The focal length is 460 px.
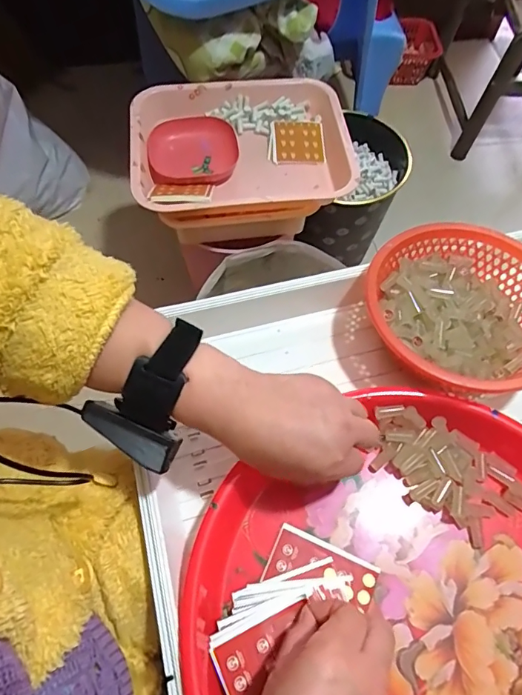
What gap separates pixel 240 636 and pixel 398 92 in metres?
1.499

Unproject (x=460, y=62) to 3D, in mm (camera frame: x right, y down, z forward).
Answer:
(660, -942, 1505)

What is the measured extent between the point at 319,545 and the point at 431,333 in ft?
0.663

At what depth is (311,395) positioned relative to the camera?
1.063 ft

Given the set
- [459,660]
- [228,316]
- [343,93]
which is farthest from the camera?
[343,93]

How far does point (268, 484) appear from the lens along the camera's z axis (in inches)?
15.04

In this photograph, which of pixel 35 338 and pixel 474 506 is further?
pixel 474 506

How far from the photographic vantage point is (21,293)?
25.9cm

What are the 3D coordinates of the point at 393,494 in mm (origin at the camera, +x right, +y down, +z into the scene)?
(112, 124, 384)

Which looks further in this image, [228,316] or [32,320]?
[228,316]

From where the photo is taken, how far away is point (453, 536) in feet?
1.205

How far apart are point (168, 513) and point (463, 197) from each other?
3.693 feet

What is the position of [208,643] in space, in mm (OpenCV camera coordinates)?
(-37, 211, 324)

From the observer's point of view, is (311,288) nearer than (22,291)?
No

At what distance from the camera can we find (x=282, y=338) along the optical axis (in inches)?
18.30

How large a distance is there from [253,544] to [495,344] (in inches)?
11.10

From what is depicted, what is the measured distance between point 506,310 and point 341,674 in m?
0.346

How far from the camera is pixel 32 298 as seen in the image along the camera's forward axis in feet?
0.864

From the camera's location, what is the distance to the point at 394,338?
15.65 inches

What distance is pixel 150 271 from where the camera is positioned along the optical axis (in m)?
0.811

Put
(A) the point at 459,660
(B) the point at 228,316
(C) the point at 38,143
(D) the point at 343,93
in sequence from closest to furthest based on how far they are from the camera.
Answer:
(A) the point at 459,660
(B) the point at 228,316
(C) the point at 38,143
(D) the point at 343,93

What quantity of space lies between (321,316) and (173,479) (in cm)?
22.1

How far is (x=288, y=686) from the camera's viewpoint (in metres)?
0.251
